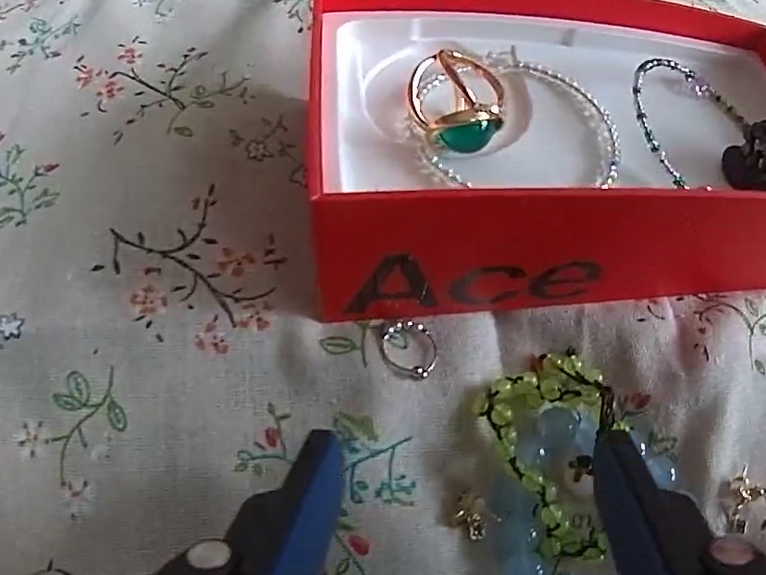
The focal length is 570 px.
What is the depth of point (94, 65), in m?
0.177
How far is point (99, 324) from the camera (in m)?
0.133
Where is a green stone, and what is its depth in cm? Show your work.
Location: (466, 138)
Opposite edges: (443, 145), (497, 130)
Apparent span = √((497 - 443)² + (145 - 130)²) = 56 px
Real span ≈ 1.5 cm
Depth = focal length · real span / apparent span = 570 · 1.5 / 56 = 15.3 cm
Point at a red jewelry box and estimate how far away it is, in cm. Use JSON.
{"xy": [425, 251], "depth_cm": 13.3}
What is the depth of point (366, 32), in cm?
16.2
